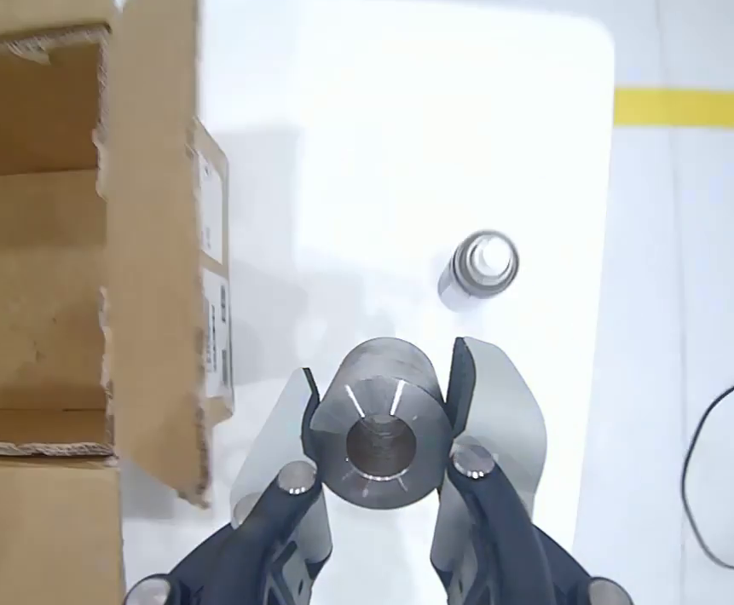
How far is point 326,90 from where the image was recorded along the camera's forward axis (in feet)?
1.292

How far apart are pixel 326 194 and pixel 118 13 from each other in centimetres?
18.8

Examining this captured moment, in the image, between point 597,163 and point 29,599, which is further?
point 597,163

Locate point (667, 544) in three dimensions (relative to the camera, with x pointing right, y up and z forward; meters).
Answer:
(0.699, -0.566, 0.838)

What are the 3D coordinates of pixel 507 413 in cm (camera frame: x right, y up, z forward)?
(3.3, -2.6, 9.2)

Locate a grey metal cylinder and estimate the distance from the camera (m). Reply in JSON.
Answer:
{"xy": [380, 449], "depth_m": 0.105}

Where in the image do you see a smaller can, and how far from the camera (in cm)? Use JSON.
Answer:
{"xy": [480, 267], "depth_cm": 26.6}

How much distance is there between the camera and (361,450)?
0.106 meters

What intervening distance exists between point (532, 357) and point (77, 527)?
342 millimetres

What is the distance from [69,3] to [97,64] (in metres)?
0.032

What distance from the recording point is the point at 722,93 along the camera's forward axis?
983mm

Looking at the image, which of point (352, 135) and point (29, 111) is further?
point (352, 135)

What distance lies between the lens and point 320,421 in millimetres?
105

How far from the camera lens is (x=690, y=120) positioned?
978mm

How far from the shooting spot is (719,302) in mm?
906

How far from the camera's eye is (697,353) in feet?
2.923

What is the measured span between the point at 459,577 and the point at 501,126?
0.385m

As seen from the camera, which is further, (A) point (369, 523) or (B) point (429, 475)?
(A) point (369, 523)

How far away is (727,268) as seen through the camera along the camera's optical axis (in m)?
0.917
